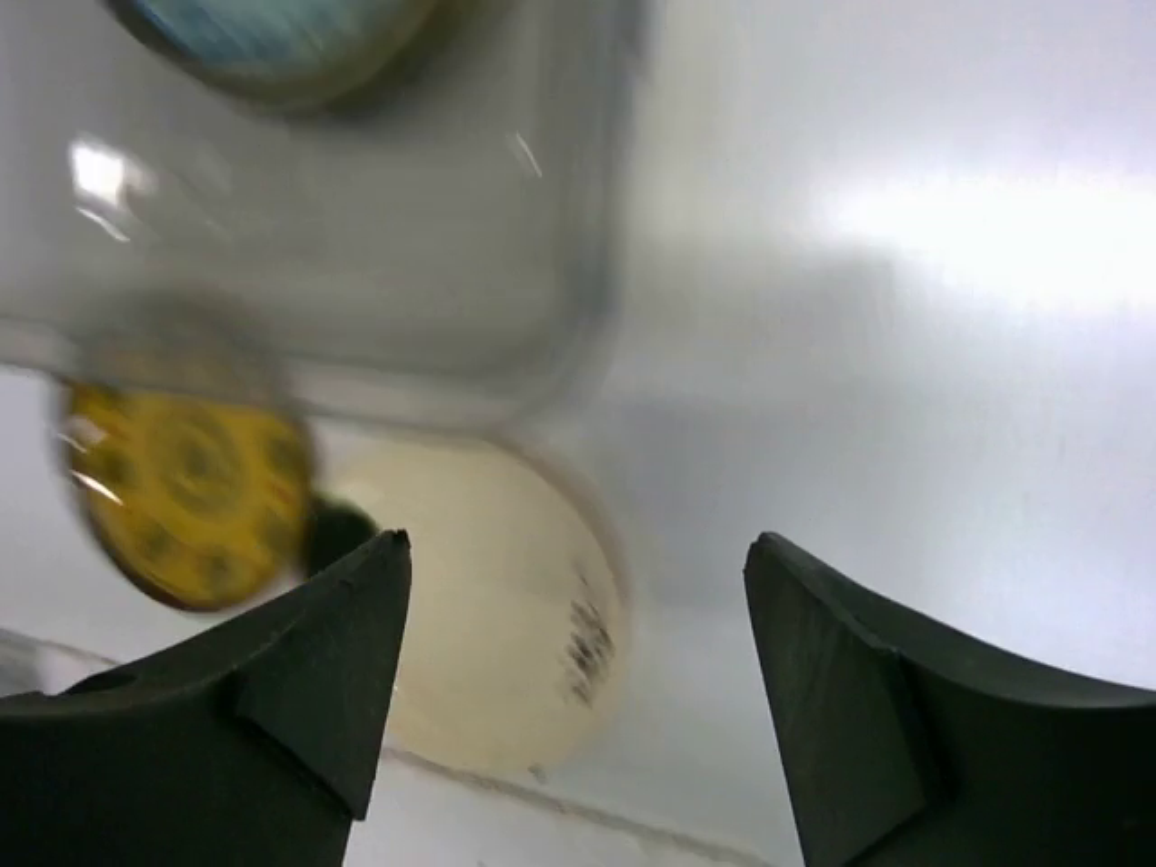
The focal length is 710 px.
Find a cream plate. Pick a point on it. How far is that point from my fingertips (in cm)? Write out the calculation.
Where the fingertips would meet: pixel (577, 545), depth: about 14.9 cm
Cream plate: pixel (490, 616), depth: about 30.6 cm
Forward = object depth - fingertip depth = 30.6 - 14.9 = 15.7 cm
Right of the fingertips: about -4.1 cm
Down from the fingertips: about 5.4 cm
Distance = sqrt(forward^2 + right^2 + down^2) = sqrt(15.7^2 + (-4.1)^2 + 5.4^2) = 17.1 cm
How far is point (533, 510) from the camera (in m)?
0.289
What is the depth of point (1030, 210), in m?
0.217
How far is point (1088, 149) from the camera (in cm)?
20.9
